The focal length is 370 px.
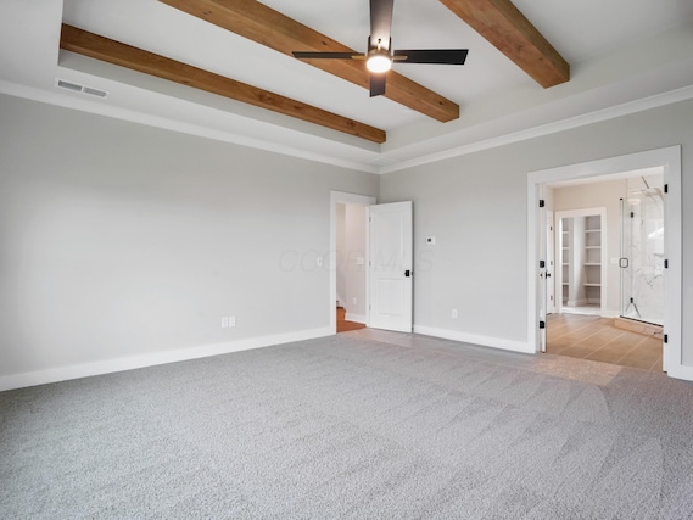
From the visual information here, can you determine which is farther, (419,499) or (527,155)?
(527,155)

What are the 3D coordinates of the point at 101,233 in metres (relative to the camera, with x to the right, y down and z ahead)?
(-2.51, -0.28, 3.87)

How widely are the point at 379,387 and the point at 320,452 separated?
3.92ft

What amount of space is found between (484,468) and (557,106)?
355cm

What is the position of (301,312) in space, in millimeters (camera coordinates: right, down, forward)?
(-659, 767, 5476)

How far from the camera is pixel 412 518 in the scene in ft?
5.46

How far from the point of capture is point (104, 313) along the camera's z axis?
3.87 m

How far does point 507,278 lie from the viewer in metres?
4.78

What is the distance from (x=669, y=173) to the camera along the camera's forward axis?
11.7ft

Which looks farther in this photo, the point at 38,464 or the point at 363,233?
the point at 363,233

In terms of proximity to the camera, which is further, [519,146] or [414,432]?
[519,146]

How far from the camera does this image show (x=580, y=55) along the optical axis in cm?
333

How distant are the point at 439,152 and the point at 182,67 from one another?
3.53m

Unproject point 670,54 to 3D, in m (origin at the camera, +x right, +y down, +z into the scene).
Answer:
(2.65, -1.68, 2.97)

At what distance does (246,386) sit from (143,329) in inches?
59.6

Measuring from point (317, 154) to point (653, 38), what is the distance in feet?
12.9

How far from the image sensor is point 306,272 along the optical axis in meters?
5.54

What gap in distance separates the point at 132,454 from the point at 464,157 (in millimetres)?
4965

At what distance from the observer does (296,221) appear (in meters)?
5.43

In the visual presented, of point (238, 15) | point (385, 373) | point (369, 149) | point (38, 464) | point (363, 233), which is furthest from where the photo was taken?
point (363, 233)

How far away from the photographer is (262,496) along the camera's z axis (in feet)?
6.09

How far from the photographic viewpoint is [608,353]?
4549mm

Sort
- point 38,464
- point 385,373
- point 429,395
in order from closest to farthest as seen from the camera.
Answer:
1. point 38,464
2. point 429,395
3. point 385,373
